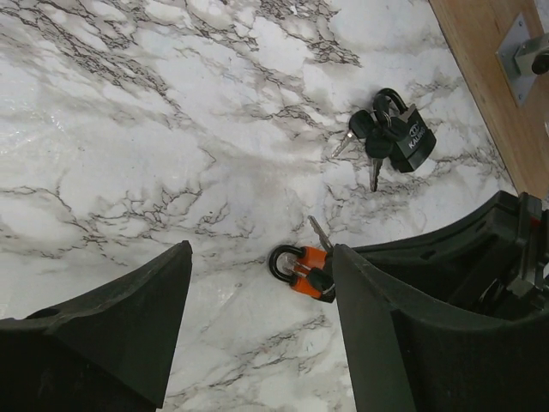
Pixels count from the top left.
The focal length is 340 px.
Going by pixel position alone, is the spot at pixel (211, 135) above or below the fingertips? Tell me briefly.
In the picture, the spot at pixel (211, 135) is above the fingertips.
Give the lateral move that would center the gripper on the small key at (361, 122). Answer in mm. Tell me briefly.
For the small key at (361, 122): 93 millimeters right.
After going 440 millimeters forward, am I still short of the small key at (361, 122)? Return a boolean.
false
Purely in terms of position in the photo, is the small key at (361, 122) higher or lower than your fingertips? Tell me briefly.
The small key at (361, 122) is higher in the photo.
